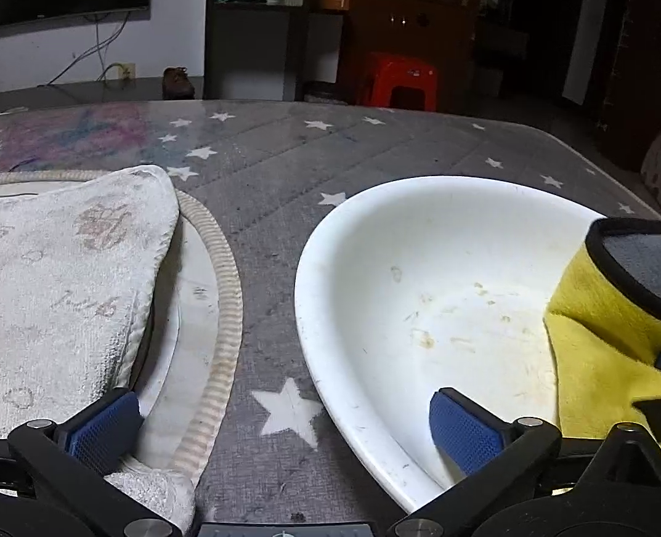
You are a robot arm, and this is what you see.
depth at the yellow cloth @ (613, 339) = 0.177m
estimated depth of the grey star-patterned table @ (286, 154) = 0.353m
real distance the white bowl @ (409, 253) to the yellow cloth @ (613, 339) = 0.107m
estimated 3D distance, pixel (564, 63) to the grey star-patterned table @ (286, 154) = 5.064m
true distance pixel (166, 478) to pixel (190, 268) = 0.132m
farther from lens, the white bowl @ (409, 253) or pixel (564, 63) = pixel (564, 63)
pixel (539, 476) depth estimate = 0.081m
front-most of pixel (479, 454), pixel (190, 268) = pixel (479, 454)
